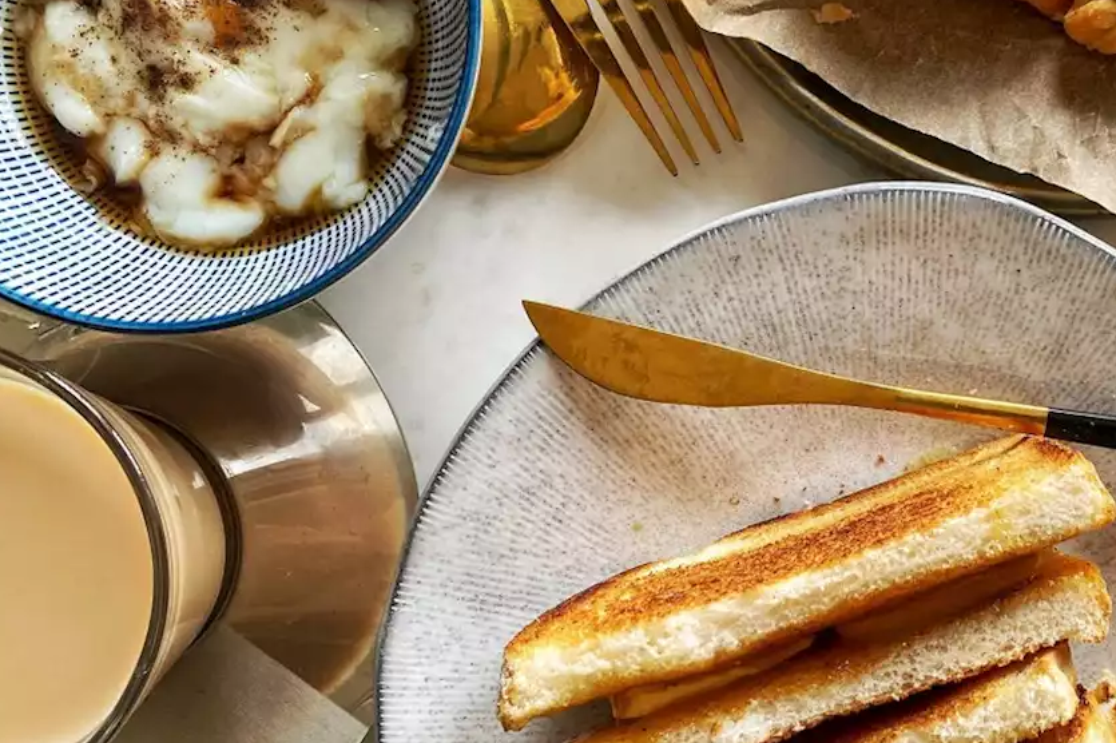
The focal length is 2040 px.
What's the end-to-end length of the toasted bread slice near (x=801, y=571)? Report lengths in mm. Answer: 122 mm
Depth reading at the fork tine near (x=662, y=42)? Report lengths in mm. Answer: 450 mm
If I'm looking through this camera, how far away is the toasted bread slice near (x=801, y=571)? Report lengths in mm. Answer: 396 mm
